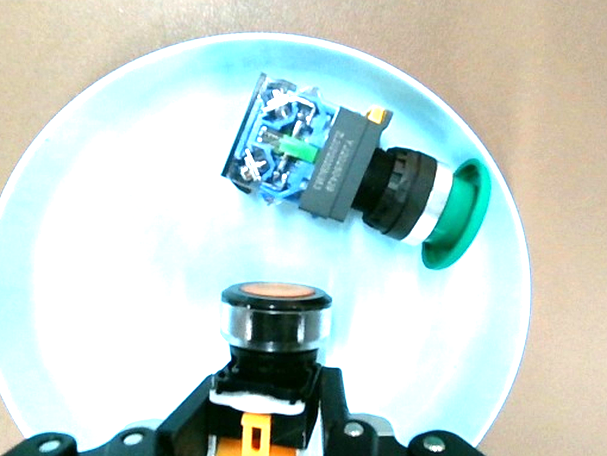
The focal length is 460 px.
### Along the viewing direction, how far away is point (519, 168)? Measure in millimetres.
174 mm or so.

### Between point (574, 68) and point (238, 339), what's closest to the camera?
Point (238, 339), by the look of it.

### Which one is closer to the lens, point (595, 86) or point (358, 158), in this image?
Closer: point (358, 158)

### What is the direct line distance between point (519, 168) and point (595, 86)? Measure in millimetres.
Somewhere around 40 mm.

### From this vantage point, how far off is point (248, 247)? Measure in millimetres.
Approximately 171 mm.

